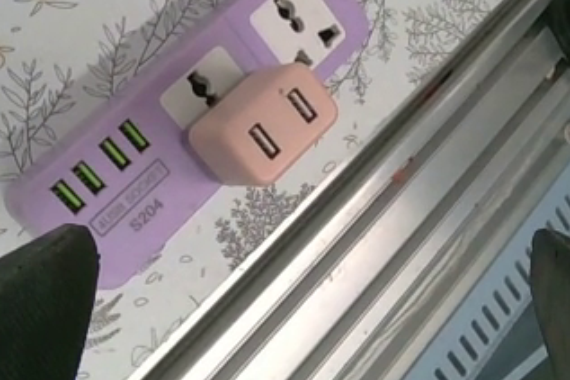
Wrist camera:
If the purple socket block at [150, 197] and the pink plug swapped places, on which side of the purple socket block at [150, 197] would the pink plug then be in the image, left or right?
left
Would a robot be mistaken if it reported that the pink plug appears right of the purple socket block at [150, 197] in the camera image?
no
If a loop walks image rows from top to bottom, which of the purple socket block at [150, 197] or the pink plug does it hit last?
the purple socket block
